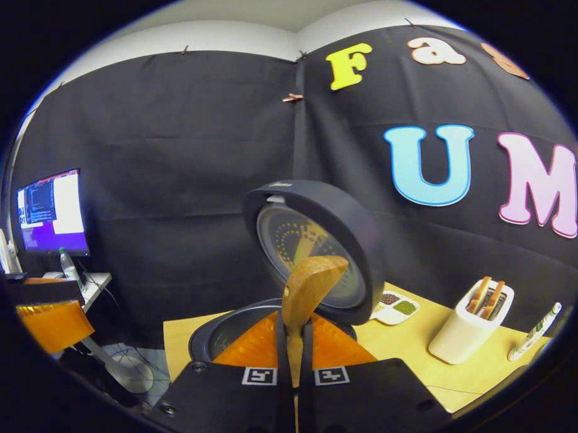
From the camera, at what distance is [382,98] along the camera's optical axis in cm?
60.7

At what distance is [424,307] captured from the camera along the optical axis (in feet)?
1.486

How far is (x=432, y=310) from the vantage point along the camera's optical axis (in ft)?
1.415

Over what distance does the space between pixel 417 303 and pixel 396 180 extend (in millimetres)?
476

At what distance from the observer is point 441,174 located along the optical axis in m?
0.497

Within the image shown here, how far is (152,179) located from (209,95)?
0.553 metres

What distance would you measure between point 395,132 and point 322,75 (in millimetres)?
623

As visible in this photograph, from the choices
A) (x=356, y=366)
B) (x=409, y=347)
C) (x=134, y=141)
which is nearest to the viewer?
(x=356, y=366)

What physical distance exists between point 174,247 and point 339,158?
37.05 inches

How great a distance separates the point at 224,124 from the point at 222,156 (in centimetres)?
19.4

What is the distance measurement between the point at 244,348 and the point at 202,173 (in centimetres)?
96.0

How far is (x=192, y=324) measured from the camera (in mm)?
442

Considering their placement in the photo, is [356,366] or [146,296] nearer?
[356,366]

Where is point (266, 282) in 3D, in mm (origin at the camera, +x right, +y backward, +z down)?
(-149, -1234, 486)

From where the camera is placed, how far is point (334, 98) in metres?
0.824

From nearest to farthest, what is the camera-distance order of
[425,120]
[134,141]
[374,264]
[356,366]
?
[356,366] → [374,264] → [425,120] → [134,141]

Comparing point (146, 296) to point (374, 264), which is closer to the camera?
point (374, 264)

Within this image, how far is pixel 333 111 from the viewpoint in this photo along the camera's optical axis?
2.818 feet

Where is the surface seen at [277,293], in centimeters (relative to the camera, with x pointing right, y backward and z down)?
(-8.4, -128.6, 59.7)

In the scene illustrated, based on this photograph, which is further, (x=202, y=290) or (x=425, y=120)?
(x=202, y=290)

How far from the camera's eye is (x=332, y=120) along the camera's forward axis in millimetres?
874

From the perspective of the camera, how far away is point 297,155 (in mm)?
1096

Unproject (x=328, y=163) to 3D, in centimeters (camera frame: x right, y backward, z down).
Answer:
(19.0, -92.5, -29.0)
